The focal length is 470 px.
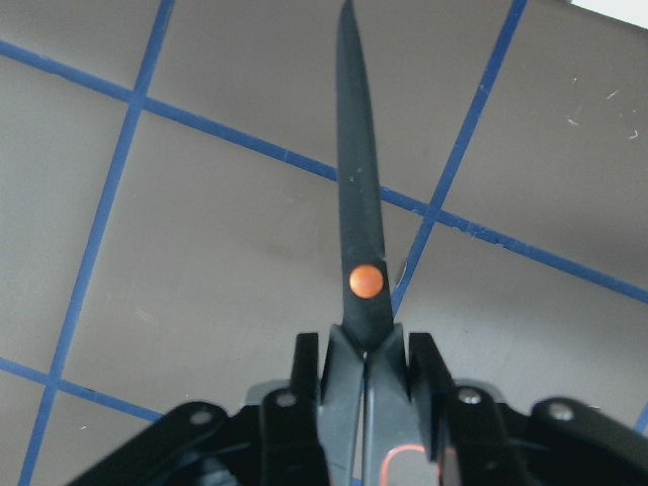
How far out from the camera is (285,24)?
0.336m

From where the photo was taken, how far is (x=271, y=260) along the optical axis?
36.4 cm

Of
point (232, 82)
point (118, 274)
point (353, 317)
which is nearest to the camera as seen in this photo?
point (353, 317)

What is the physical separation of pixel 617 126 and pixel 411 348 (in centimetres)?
30.2

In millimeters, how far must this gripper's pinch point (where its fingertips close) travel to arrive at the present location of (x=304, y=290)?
212

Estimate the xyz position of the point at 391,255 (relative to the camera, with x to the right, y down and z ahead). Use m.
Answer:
(0.046, 0.011, 0.365)

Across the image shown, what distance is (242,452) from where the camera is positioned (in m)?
0.101

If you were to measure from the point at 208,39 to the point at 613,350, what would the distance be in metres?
0.393

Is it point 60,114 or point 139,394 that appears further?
point 139,394

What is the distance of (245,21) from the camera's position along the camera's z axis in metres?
0.336

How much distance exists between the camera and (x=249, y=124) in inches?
13.68

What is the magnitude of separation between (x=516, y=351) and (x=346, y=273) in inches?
11.26

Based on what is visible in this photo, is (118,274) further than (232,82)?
Yes

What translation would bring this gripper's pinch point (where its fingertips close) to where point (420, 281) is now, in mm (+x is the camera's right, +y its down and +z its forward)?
(57, -7, 210)

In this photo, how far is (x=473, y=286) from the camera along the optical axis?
0.370m

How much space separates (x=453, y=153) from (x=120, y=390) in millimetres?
321

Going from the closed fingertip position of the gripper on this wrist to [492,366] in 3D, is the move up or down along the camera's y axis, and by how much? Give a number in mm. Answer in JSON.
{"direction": "down", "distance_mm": 61}

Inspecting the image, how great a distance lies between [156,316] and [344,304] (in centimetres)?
26.8

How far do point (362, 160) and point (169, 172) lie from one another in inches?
9.85

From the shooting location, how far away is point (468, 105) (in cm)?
34.7

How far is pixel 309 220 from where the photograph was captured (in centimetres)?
36.0

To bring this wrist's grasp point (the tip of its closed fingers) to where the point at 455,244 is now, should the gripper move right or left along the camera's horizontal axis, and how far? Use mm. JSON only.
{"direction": "right", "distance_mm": 83}

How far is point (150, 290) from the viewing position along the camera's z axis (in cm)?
36.8

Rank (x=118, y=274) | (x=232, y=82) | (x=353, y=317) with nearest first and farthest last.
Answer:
(x=353, y=317) < (x=232, y=82) < (x=118, y=274)

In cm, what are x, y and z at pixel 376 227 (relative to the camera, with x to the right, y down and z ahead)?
(1.3, -0.4, 14.2)

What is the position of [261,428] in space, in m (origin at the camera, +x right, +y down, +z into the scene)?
(-0.015, 0.039, 0.098)

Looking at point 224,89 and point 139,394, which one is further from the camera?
point 139,394
